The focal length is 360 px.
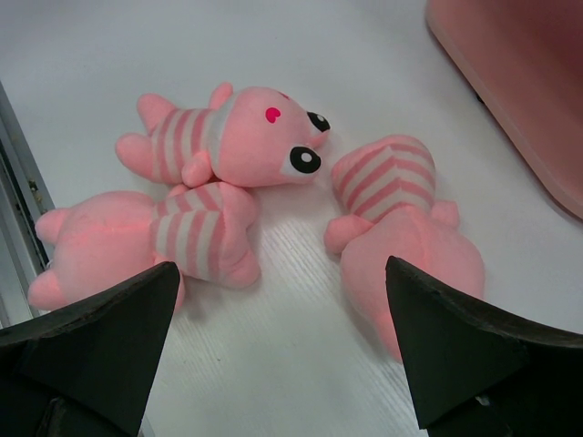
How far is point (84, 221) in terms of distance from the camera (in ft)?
0.99

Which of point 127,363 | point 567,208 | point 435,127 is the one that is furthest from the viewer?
point 435,127

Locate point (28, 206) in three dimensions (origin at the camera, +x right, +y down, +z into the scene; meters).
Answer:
(-0.304, -0.017, 0.408)

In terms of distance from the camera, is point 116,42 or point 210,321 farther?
point 116,42

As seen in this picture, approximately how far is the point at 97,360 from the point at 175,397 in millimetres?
262

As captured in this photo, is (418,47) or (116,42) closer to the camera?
(418,47)

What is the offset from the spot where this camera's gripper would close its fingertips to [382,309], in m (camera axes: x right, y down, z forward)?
(0.070, 0.045, 0.111)

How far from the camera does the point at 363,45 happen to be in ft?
1.47

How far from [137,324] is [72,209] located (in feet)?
0.85

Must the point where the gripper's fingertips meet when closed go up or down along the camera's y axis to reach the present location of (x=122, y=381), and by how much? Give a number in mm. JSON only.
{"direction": "down", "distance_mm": 26}

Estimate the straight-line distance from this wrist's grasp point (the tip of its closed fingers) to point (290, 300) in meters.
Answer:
0.20

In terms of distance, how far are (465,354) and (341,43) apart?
452mm

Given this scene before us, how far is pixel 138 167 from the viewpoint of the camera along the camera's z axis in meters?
0.34

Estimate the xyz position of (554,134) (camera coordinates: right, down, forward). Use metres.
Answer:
(0.255, -0.085, 0.348)

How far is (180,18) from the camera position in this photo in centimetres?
49.8

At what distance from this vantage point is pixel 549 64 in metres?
0.38

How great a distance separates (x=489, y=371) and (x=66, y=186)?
0.46 meters

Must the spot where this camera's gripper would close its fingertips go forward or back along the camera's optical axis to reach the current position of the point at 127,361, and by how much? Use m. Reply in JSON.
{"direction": "back", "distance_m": 0.045}

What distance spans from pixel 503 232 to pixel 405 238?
14.0cm

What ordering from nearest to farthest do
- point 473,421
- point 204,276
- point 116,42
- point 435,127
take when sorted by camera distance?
point 473,421
point 204,276
point 435,127
point 116,42

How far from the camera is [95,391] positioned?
87mm

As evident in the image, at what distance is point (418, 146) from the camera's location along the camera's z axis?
31.4cm

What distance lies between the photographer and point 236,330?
33.1cm

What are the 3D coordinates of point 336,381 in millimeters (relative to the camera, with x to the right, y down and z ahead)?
(37, 137, 308)

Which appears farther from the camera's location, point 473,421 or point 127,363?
point 127,363

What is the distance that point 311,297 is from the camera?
337 mm

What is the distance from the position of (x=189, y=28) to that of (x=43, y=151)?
0.813ft
